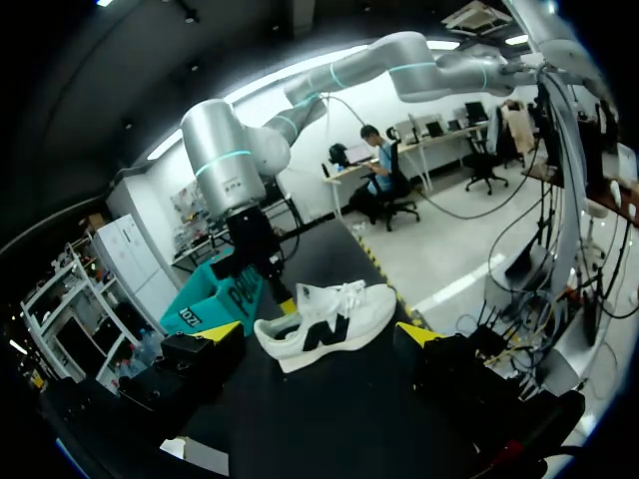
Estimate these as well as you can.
point x=197, y=234 depth estimate ... 3.19 m.
farthest of point x=225, y=232 and point x=450, y=276 ... Point x=225, y=232.
farther of point x=222, y=260 and point x=319, y=222 ... Point x=319, y=222.
d(point x=362, y=152, point x=222, y=260) ... 3.06 m.
sensor-to-point x=362, y=152 distance ... 2.88 m.
range to point x=172, y=217 ... 3.23 m.
